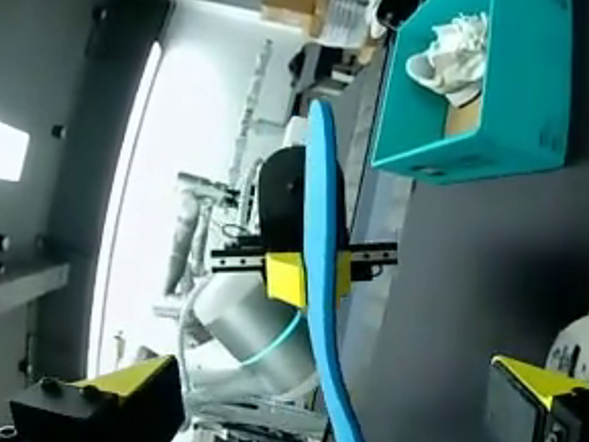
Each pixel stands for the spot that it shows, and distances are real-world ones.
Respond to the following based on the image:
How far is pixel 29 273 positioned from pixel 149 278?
4.683ft

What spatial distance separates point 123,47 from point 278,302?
197.52 inches

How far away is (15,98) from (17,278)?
1625 mm

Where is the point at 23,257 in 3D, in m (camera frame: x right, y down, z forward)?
(-3.001, 0.419, 4.036)

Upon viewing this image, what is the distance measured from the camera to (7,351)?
386.1cm

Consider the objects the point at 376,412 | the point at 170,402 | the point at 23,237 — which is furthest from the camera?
the point at 23,237

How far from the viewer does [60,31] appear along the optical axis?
3.590m

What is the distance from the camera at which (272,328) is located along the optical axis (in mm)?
469

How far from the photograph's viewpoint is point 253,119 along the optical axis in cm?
444.9

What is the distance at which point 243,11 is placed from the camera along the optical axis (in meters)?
4.670

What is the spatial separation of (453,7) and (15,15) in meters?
3.642

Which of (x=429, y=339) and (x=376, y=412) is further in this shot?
(x=376, y=412)

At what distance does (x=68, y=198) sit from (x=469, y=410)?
4939mm

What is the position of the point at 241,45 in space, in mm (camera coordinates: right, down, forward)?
(-650, -2035, 4692)

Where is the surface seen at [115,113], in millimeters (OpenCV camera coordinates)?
(-2097, -1224, 4551)

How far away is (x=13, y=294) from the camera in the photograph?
3267 mm

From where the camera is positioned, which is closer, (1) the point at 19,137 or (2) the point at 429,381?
(2) the point at 429,381

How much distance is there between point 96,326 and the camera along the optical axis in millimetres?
4582

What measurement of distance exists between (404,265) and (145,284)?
14.080 feet

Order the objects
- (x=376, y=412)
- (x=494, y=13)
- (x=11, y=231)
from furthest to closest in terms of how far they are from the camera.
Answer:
(x=11, y=231) → (x=376, y=412) → (x=494, y=13)

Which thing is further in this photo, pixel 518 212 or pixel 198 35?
pixel 198 35

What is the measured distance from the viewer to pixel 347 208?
55.86 inches

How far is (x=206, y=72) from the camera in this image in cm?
466.9
